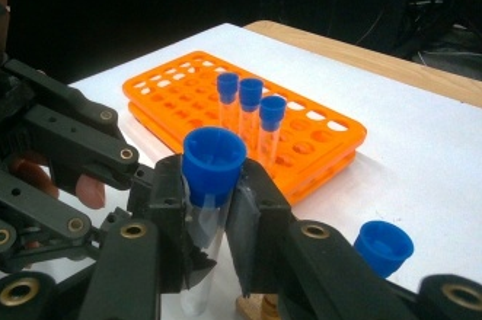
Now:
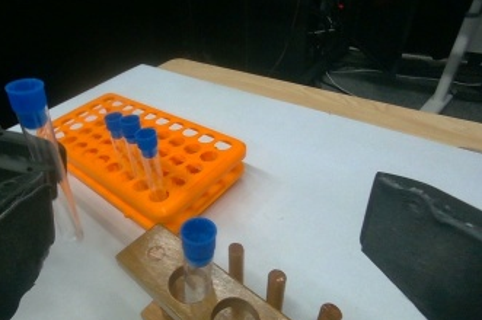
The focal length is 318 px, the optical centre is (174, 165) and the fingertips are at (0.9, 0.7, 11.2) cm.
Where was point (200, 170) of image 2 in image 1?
[310, 151]
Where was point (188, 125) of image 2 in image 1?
[294, 98]
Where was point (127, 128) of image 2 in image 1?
[248, 94]
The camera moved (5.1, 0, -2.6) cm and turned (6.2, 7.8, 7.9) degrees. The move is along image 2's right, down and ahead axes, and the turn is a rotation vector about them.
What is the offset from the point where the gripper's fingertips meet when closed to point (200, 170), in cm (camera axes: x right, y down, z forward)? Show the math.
In image 1: (310, 151)
Lens distortion: small
Corrected for the turn = (310, 151) rotated by (-6.2, -7.8, -7.9) degrees = (261, 170)
Disparity in x = 261 - 200 = 61 px
Pixels from centre = 261 - 174 = 87 px
Depth = (focal length * move right - pixels from centre * move ahead) / disparity = (318 * 5.1 - 87 * (-2.6)) / 61 = (1621.8 - (-226.2)) / 61 = 1848 / 61 = 30.3 cm
Right of the camera = (x - centre x) * depth / focal length = (200 - 174) * 30.3 / 318 = 2.5 cm
Down from the camera = (y - centre y) * depth / focal length = (170 - 165) * 30.3 / 318 = 0.5 cm
Offset = (right, down, depth) - fingertips = (2.5, 0.5, 30.3) - (0.9, 0.7, 11.2) = (1.6, -0.2, 19.1) cm
Would the fingertips close on that exact spot? no
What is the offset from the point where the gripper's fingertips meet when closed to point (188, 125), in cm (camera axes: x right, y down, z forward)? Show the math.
In image 1: (294, 98)
Lens distortion: small
Corrected for the turn = (294, 98) rotated by (-6.2, -7.8, -7.9) degrees = (238, 123)
Disparity in x = 238 - 188 = 50 px
Pixels from centre = 238 - 174 = 64 px
Depth = (focal length * move right - pixels from centre * move ahead) / disparity = (318 * 5.1 - 64 * (-2.6)) / 50 = (1621.8 - (-166.4)) / 50 = 1788.2 / 50 = 35.8 cm
Right of the camera = (x - centre x) * depth / focal length = (188 - 174) * 35.8 / 318 = 1.6 cm
Down from the camera = (y - centre y) * depth / focal length = (125 - 165) * 35.8 / 318 = -4.5 cm
Offset = (right, down, depth) - fingertips = (1.6, -4.5, 35.8) - (0.9, 0.7, 11.2) = (0.7, -5.2, 24.6) cm
Would the fingertips close on that exact spot? no
